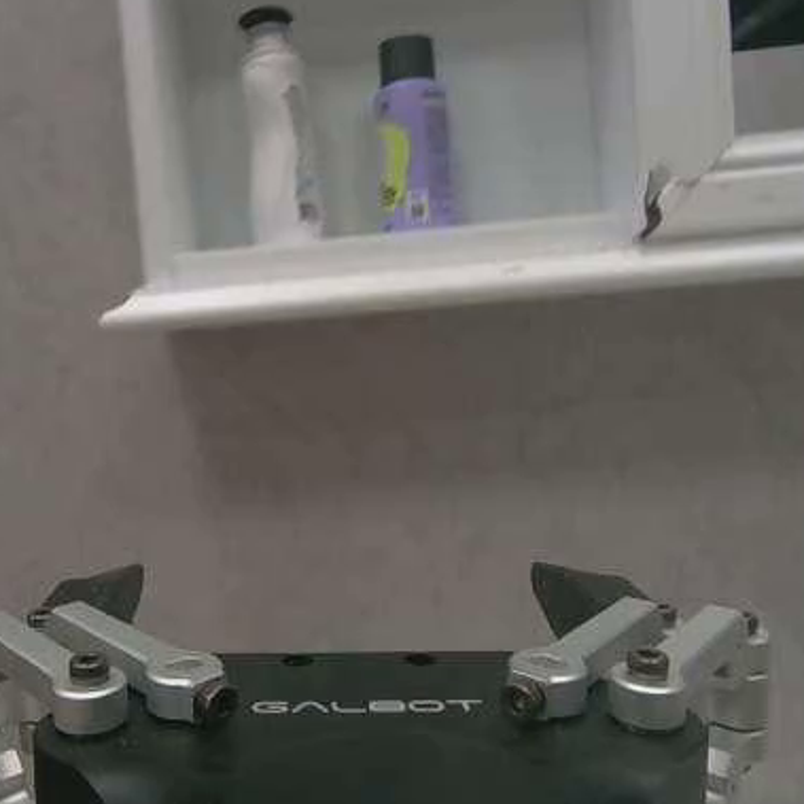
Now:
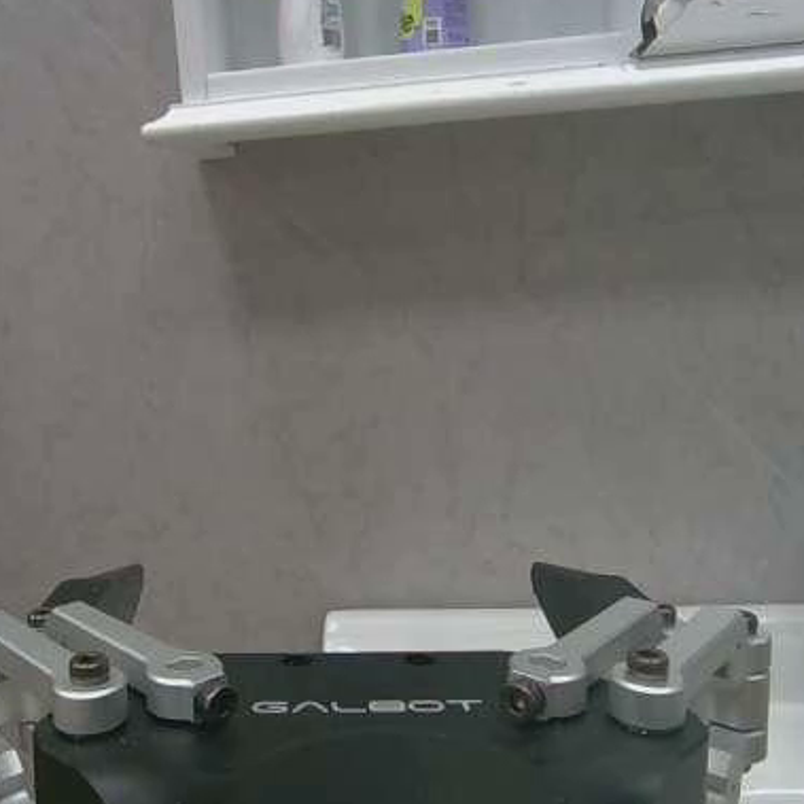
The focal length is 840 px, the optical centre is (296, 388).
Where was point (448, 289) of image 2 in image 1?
[439, 468]
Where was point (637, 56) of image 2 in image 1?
[640, 241]
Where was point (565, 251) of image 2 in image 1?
[564, 426]
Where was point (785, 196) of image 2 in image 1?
[795, 366]
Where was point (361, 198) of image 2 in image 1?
[343, 371]
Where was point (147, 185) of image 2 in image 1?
[110, 358]
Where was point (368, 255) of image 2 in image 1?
[351, 432]
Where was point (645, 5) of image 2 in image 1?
[648, 189]
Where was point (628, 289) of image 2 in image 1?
[634, 466]
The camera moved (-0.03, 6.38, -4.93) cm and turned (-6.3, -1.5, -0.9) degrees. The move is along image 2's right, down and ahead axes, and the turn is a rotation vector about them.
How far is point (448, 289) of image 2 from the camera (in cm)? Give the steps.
Same point in image 1: (439, 468)
Lens distortion: small
With the camera's turn undone = (439, 468) rotated by (6.3, 1.5, 0.9) degrees = (460, 378)
Parallax in y = 378 - 289 = 89 px
Pixels from centre = 378 - 388 = -10 px
Depth = (focal length * move down - pixels from centre * move ahead) / parallax = (840 * 6.38 - (-10) * (-4.93)) / 89 = (5359.2 - 49.3) / 89 = 5309.9 / 89 = 59.7 cm
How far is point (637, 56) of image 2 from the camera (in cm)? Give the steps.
Same point in image 1: (640, 241)
Lens distortion: small
With the camera's turn undone = (640, 241) rotated by (6.3, 1.5, 0.9) degrees = (678, 147)
Parallax in y = 147 - 56 = 91 px
Pixels from centre = 147 - 388 = -241 px
Depth = (focal length * move down - pixels from centre * move ahead) / parallax = (840 * 6.38 - (-241) * (-4.93)) / 91 = (5359.2 - 1188.13) / 91 = 4171.07 / 91 = 45.8 cm
